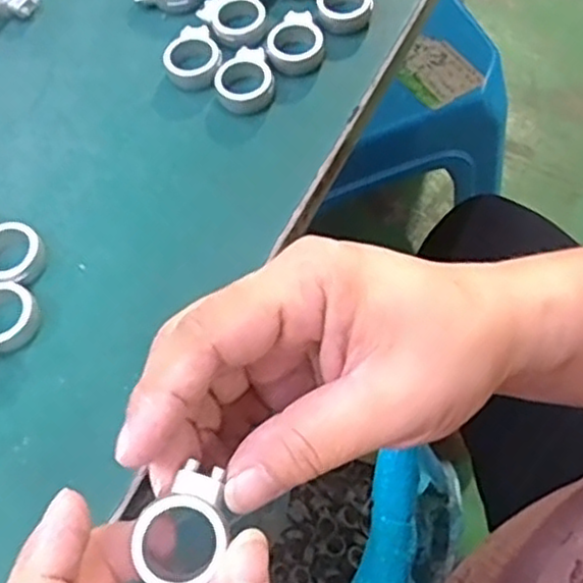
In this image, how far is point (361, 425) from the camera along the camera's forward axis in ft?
0.658

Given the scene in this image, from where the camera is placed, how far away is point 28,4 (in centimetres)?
35.0

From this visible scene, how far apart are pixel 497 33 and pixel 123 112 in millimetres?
1099

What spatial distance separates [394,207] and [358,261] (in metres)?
0.921

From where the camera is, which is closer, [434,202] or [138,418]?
[138,418]

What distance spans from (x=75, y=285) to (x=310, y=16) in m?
0.164

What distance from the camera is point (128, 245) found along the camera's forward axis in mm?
294

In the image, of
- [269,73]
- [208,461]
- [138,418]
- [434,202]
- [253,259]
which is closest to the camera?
[138,418]

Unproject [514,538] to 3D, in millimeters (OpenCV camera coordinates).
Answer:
(102, 113, 328)

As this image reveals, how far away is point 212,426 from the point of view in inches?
8.97

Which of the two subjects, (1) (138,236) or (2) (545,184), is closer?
(1) (138,236)

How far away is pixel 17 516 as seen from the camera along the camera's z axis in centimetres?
24.9

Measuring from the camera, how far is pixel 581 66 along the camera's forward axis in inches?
47.65

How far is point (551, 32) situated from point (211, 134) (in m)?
1.123

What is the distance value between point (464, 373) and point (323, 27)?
0.198 metres

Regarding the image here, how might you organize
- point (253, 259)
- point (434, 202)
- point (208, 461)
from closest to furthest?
point (208, 461), point (253, 259), point (434, 202)

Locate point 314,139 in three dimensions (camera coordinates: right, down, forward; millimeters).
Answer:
(10, -67, 309)

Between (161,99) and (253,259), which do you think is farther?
(161,99)

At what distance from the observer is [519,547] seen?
319mm

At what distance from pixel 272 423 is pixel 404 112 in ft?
1.573

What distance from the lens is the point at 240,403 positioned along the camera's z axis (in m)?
0.238

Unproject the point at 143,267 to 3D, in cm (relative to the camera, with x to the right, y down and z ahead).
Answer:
(-5.9, -1.0, 28.9)

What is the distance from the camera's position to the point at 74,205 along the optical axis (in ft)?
0.996
